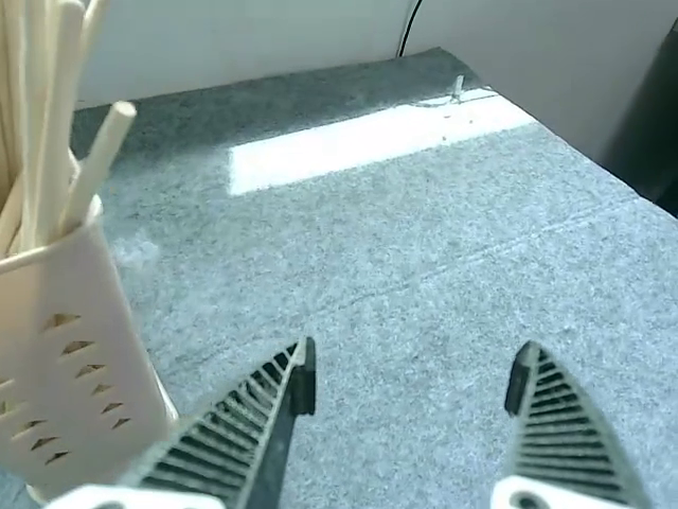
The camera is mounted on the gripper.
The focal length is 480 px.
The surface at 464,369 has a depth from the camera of 0.30 meters.
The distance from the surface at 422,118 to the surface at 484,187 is 0.11 meters.
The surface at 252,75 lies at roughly 0.51 meters from the camera.
